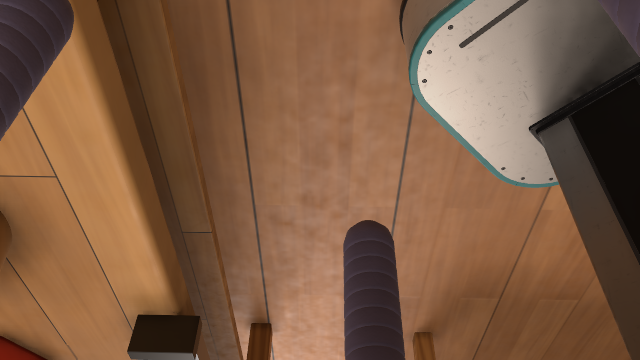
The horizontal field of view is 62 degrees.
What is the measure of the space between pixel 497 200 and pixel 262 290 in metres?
0.868

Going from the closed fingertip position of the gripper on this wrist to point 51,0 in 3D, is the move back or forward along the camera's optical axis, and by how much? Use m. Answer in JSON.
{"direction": "back", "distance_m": 0.023}

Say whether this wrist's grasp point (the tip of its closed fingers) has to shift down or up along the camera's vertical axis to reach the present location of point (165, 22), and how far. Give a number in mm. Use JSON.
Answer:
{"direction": "up", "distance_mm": 185}

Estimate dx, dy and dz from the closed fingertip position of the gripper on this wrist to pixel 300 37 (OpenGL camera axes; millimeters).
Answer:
(-42, 284, -1034)

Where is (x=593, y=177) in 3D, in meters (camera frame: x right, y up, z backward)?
(0.442, 0.004, -0.859)

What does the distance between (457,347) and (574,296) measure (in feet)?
1.696

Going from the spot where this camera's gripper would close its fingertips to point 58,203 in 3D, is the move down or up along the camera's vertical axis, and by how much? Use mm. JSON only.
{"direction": "down", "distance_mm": 50}

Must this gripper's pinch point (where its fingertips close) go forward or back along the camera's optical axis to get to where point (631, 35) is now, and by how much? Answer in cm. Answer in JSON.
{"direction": "back", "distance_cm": 7.3}

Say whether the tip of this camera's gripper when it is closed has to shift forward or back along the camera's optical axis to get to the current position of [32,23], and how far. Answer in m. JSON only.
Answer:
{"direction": "back", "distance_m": 0.030}

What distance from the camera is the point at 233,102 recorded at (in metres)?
1.302

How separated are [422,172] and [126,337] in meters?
0.994

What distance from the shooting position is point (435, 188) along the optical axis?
1.503 metres

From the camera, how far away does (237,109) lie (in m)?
1.318

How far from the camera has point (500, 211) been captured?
1566mm

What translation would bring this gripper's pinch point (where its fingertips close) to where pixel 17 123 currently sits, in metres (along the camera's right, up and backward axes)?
(-0.227, 0.013, -0.262)

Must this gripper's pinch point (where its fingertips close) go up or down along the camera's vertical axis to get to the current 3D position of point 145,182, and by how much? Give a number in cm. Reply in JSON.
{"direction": "down", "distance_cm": 3.2}

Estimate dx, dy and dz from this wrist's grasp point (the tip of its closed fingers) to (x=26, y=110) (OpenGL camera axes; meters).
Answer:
(-0.215, 0.021, -0.253)

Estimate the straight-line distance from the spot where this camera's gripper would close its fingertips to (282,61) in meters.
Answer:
1.109

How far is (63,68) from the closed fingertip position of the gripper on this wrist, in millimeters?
290

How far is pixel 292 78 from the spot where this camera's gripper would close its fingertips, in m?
1.132
